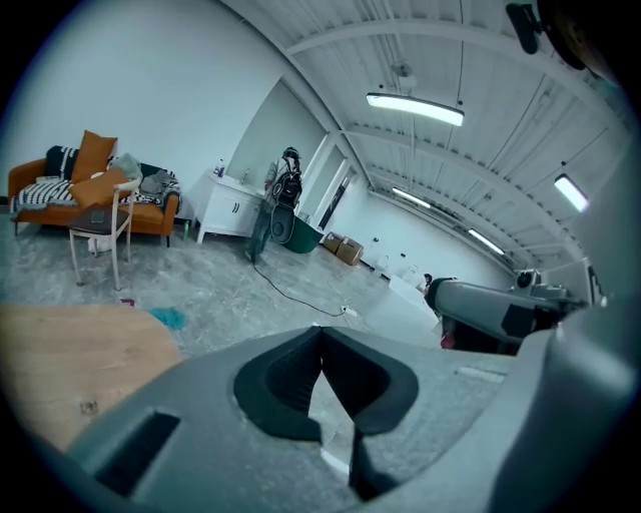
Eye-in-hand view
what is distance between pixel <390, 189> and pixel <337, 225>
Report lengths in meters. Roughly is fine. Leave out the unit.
2.33
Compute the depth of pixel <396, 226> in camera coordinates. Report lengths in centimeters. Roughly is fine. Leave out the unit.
502
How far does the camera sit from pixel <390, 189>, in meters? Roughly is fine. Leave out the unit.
4.89
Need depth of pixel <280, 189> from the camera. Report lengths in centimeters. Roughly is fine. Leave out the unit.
163
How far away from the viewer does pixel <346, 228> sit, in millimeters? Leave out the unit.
5512
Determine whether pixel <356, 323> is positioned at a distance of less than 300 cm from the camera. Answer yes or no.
yes
